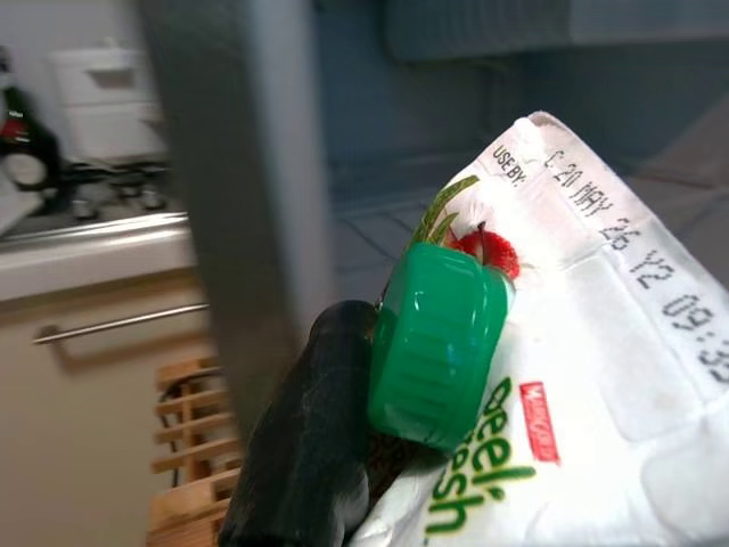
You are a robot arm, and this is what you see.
What depth would a depth sensor at the camera report for the green screw cap near [439, 343]? In inches, please. Leave out the unit.
2.4

Find the depth of the white carton near [534, 376]. In inches, please. Leave out the unit.
2.4

Guess how far the spot at [698, 507] is from the lens. In inches, please. Leave out the unit.
2.4

What's the depth of the spot at [371, 516] in this frame? In inches, please. Leave out the unit.
2.4

